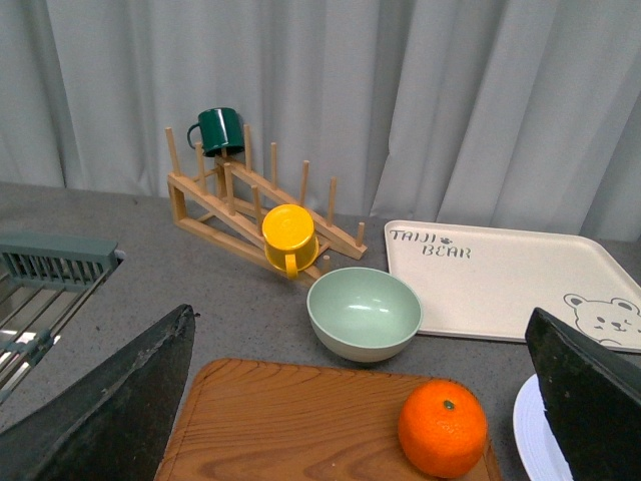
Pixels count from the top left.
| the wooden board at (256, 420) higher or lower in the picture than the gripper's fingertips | Lower |
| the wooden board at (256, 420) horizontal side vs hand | Left |
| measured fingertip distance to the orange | 277 mm |
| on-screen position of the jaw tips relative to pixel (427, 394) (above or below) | Above |
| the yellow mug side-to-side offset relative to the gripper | Left: 51 mm |
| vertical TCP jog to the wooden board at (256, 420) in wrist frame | Down: 275 mm |
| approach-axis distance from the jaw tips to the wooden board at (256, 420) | 174 mm |
